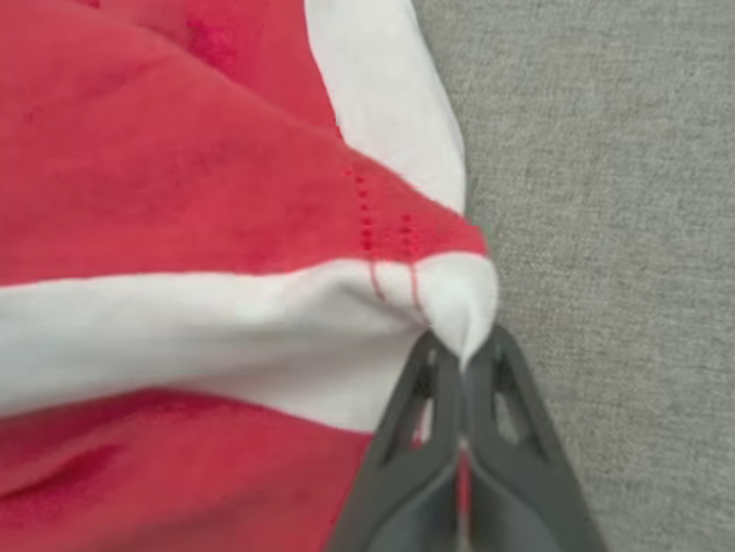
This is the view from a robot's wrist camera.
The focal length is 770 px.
(1) In this picture, how far from the camera is the surface at (111,467)?
Solution: 6.0 inches
(2) Find the distance between the surface at (111,467) and the surface at (429,115).
Solution: 4.1 inches
(3) closer one? the surface at (429,115) / the surface at (6,232)
Solution: The surface at (6,232)
(4) distance camera the surface at (204,154)
Solution: 5.3 inches
(5) Between the surface at (473,94) and the surface at (179,129), which is further from where the shot was taken?
Solution: The surface at (473,94)
(6) How distant is the surface at (179,129) from the surface at (473,94)?
Solution: 3.6 inches
(7) Camera-to-surface at (28,288) range?
Solution: 5.2 inches
